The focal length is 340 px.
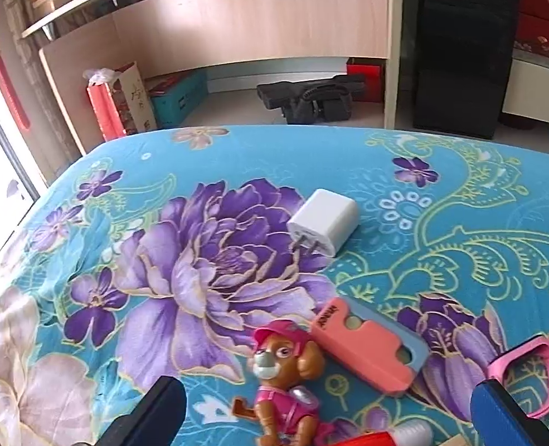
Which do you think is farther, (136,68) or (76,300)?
(136,68)

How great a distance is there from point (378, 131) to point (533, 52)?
1212mm

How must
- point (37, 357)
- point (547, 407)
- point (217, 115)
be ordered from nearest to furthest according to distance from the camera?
point (547, 407) → point (37, 357) → point (217, 115)

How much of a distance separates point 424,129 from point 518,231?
1058 millimetres

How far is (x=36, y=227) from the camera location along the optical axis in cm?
35.5

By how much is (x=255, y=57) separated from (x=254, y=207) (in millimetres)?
1241

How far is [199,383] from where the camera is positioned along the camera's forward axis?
7.76 inches

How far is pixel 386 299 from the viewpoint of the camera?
0.721 feet

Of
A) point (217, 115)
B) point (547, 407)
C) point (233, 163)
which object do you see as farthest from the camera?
point (217, 115)

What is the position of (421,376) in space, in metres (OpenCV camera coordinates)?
(0.088, 0.092, 0.179)

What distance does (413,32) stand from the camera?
115.8 cm

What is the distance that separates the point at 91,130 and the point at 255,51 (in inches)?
29.51

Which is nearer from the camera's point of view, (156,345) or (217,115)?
(156,345)

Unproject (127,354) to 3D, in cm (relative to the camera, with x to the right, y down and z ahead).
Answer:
(-11.0, 9.0, 21.9)

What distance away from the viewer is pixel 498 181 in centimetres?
28.0

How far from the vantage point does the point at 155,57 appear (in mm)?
1410

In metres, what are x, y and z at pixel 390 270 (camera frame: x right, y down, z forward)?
(0.084, 0.033, 0.236)

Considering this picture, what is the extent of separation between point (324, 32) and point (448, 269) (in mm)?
1243

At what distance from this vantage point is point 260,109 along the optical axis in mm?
1433

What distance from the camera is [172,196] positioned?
34.3 cm

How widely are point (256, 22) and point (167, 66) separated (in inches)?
18.70

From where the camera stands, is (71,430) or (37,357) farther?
(37,357)

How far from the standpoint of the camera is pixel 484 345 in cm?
18.2
